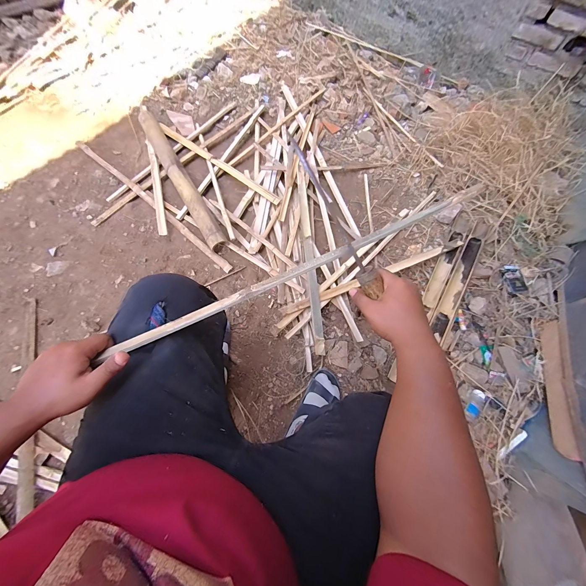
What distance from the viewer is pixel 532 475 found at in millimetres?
706

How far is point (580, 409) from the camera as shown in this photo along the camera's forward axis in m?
0.680

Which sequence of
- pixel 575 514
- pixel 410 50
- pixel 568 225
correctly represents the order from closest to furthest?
1. pixel 575 514
2. pixel 568 225
3. pixel 410 50

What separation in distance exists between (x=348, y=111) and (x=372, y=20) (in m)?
0.767

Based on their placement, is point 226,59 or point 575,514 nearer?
point 575,514

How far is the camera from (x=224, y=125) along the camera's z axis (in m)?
1.229

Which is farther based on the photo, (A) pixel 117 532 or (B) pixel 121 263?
(B) pixel 121 263

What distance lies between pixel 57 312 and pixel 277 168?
93.1 cm

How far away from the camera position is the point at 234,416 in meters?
0.760

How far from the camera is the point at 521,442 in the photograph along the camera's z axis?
2.439 ft

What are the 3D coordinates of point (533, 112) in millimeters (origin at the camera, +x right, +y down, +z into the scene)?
(1079, -808, 1173)

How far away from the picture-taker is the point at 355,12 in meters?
1.571

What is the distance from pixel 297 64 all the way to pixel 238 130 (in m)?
0.587

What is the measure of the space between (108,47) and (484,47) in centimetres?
201.2

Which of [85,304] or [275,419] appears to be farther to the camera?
[85,304]

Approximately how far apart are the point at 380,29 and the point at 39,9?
2.009 meters

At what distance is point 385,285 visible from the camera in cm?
37.9

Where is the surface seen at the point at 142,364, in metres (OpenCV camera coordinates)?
(-0.215, 0.103, 0.375)

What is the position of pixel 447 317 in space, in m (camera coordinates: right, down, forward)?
(0.522, 0.084, 0.883)

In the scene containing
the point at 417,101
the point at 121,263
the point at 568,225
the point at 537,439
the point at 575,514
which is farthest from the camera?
the point at 417,101

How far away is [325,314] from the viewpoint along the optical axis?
89.9 centimetres

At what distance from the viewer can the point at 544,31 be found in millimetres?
1228

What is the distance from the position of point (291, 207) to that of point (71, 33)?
5.771 feet
